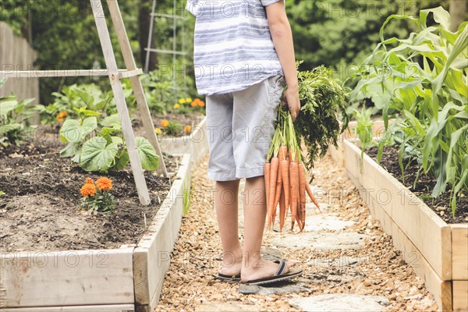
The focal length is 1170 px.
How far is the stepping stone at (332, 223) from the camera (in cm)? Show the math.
Opposite edges: (305, 222), (354, 222)
Actual size ≈ 34.3 cm
Size in the image = 354 − 305 = 49 px
Depth = focal length × actual size / size in the image = 1170 × 34.3 / 49 = 819.0 cm
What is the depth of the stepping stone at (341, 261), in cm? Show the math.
Opposite edges: (308, 262), (366, 260)
Actual size ≈ 32.2 cm
Size in the image = √((366 − 308)² + (262 − 260)²) = 58 px
Depth = focal length × actual size / size in the image = 1170 × 32.2 / 58 = 649.6 cm
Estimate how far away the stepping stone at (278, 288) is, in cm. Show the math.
Opposite edges: (238, 291), (305, 286)
Actual size ≈ 32.2 cm
Size in the image = √((305 − 238)² + (291 − 286)²) = 67 px
Depth = focal length × actual size / size in the image = 1170 × 32.2 / 67 = 562.3 cm
